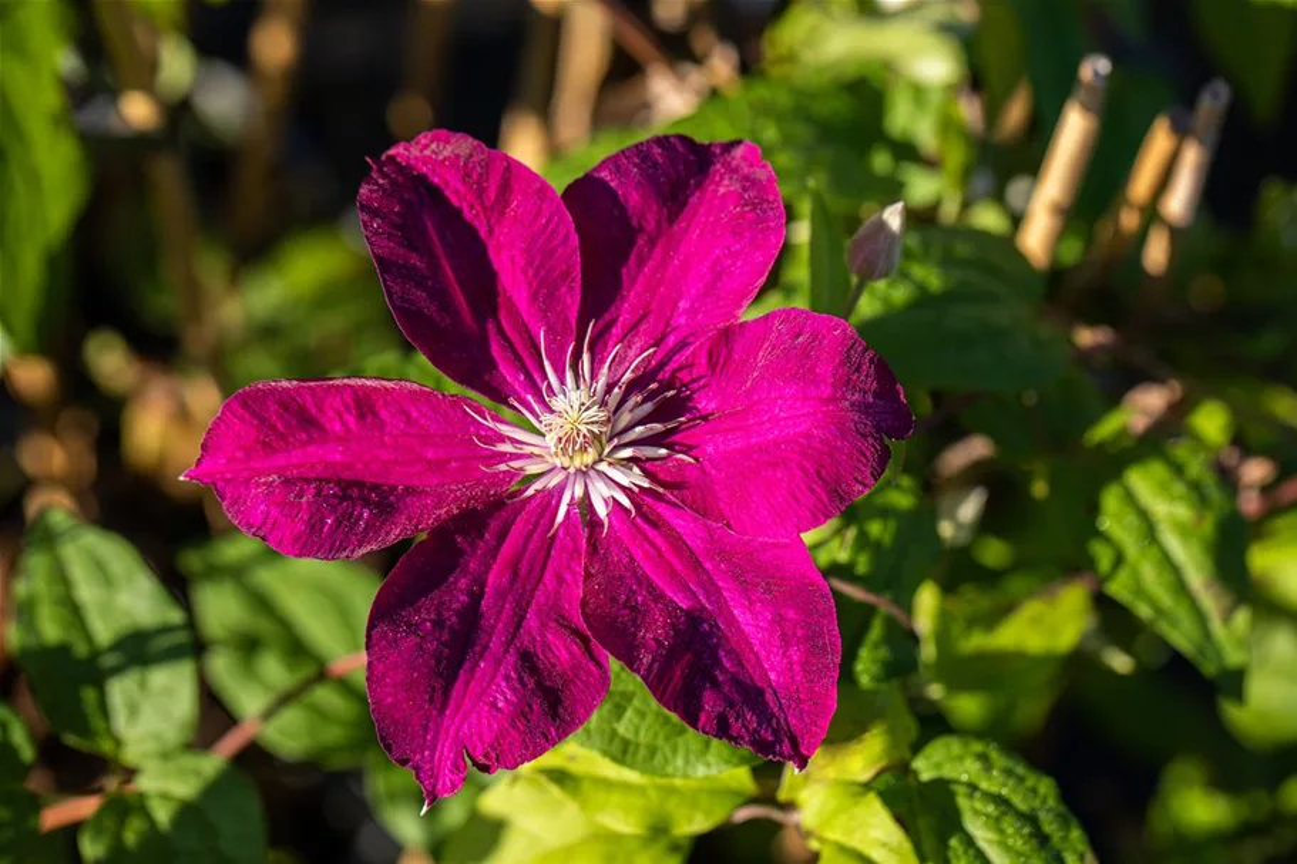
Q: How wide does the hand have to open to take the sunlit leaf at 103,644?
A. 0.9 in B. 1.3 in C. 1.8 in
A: B
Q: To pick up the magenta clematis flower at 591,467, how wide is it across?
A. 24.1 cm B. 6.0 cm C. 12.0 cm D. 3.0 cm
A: C
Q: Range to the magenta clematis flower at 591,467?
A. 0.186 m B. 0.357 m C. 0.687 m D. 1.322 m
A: B
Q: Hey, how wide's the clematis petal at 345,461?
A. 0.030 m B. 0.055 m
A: A
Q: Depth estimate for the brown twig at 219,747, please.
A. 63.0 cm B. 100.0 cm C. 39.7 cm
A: C
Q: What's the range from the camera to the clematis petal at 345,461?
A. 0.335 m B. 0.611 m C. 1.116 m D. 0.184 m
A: A
